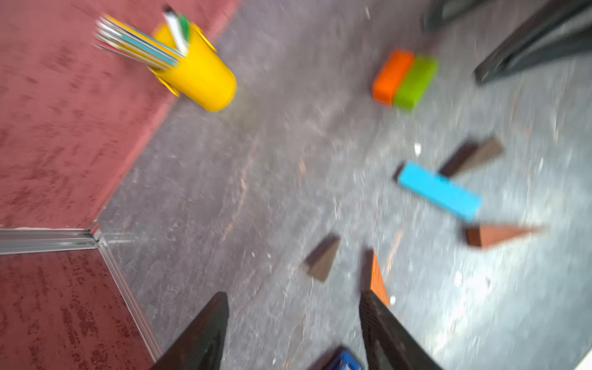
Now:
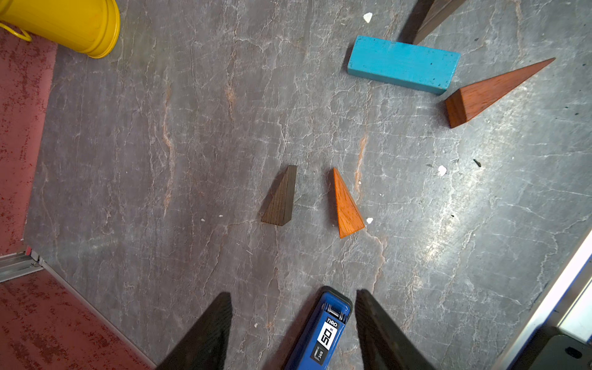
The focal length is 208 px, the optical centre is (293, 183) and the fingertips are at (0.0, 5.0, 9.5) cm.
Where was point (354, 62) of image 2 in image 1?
[403, 177]
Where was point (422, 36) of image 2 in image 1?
[456, 176]
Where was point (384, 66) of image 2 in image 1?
[425, 187]
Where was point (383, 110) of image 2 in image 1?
[418, 217]
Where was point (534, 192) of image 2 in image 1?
[532, 321]
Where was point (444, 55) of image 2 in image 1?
[470, 195]
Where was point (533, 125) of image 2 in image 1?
[534, 266]
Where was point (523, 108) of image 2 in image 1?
[528, 251]
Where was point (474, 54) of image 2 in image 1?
[493, 200]
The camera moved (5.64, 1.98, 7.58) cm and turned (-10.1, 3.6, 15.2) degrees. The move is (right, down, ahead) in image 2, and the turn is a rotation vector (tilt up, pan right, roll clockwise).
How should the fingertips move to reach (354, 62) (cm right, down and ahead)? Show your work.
Same point in image 1: (403, 177)
Lens distortion: small, but non-square pixels can throw off triangulation
Depth by eye ≈ 20.0 cm
Right of the camera ≈ 5.8 cm
Down from the camera ≈ -10.9 cm
Offset = (right, down, depth) - fingertips = (5.8, -10.9, 20.0) - (0.0, 5.0, 9.5) = (5.8, -15.9, 10.5) cm
Between the fingers? no
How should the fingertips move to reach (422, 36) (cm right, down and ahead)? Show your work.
Same point in image 1: (456, 176)
Lens distortion: small, but non-square pixels can throw off triangulation
Depth by eye ≈ 18.4 cm
Right of the camera ≈ 11.4 cm
Down from the camera ≈ -12.2 cm
Offset = (right, down, depth) - fingertips = (11.4, -12.2, 18.4) - (0.0, 5.0, 9.5) = (11.4, -17.2, 8.9) cm
Between the fingers? no
